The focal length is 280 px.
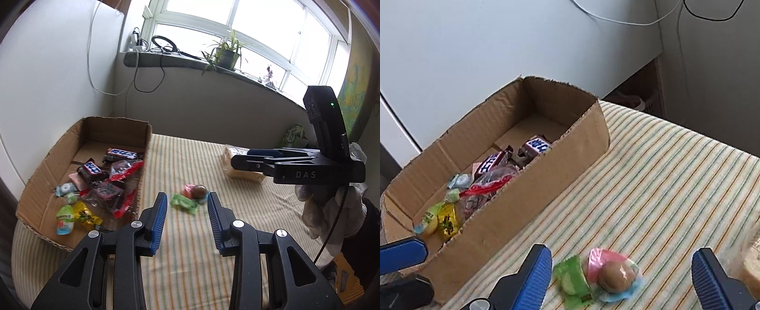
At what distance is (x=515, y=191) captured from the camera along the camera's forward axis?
0.783ft

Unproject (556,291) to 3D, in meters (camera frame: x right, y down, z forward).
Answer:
(-0.014, 0.111, 0.215)

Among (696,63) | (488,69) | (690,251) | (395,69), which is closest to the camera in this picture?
(690,251)

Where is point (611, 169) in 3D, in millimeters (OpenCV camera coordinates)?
(43, 15, 290)

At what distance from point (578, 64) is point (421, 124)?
32.1cm

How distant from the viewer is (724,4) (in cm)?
47.5

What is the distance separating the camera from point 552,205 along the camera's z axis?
0.928ft

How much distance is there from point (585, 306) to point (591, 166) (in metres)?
0.151

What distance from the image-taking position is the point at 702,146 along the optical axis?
27.0 centimetres

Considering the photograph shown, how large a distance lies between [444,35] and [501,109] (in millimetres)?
150

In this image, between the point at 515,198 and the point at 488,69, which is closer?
the point at 515,198

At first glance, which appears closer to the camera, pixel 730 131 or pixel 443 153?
pixel 443 153

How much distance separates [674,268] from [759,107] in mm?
551

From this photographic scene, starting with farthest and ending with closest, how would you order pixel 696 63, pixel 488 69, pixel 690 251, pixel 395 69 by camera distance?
pixel 696 63 > pixel 488 69 > pixel 395 69 > pixel 690 251

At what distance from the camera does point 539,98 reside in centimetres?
39.3

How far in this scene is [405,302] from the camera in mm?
117

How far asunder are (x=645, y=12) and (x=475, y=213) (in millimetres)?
620

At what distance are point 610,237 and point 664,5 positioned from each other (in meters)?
0.606

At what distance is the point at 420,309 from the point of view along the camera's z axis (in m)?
0.238

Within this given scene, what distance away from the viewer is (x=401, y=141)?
1.221 ft

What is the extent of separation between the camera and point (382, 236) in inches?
14.00

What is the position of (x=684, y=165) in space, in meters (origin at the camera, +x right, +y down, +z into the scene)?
(0.111, 0.009, 0.261)
